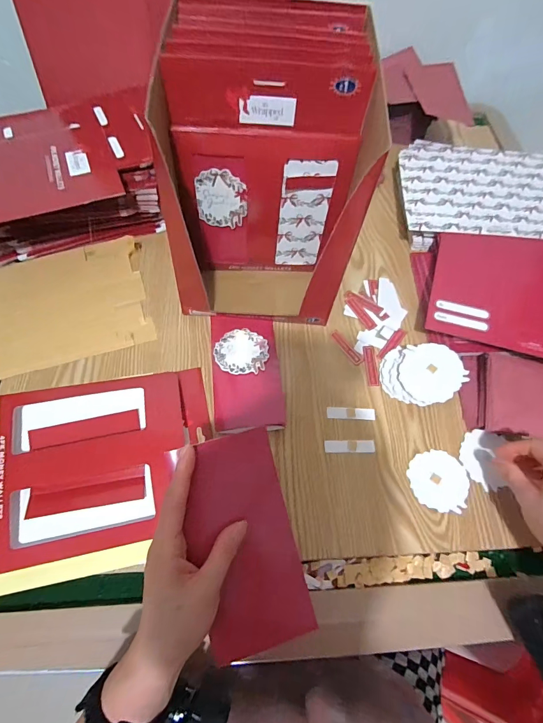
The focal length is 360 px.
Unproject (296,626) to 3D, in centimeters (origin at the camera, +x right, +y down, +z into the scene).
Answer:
(1.9, 21.2, 26.2)

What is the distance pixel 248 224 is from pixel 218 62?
0.151 metres

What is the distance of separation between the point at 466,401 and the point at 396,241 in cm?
26.9

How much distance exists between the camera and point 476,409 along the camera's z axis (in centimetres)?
44.0

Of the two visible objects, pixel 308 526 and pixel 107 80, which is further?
pixel 107 80

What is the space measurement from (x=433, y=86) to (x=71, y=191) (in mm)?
606

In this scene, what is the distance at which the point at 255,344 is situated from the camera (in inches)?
18.08

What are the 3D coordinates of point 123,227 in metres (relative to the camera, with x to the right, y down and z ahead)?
(-0.211, -0.187, 0.527)

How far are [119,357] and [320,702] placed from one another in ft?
1.434

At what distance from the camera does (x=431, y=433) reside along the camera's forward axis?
42.9 cm

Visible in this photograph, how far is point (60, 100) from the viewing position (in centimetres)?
60.4

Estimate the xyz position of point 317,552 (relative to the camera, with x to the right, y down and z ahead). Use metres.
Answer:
(0.047, 0.202, 0.354)

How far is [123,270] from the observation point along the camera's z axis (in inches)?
20.20

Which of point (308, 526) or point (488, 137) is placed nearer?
point (308, 526)

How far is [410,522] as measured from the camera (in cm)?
37.2

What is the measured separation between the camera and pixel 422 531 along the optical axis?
0.368m

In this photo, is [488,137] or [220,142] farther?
[488,137]

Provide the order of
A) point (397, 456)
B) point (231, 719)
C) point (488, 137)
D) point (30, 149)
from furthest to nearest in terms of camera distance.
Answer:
point (488, 137), point (30, 149), point (397, 456), point (231, 719)

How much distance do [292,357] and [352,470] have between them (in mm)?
161

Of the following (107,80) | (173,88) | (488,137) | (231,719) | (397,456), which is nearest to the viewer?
(231,719)

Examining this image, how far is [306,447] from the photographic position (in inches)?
16.14

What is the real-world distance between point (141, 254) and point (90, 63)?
326mm

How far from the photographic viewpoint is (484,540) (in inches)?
14.56
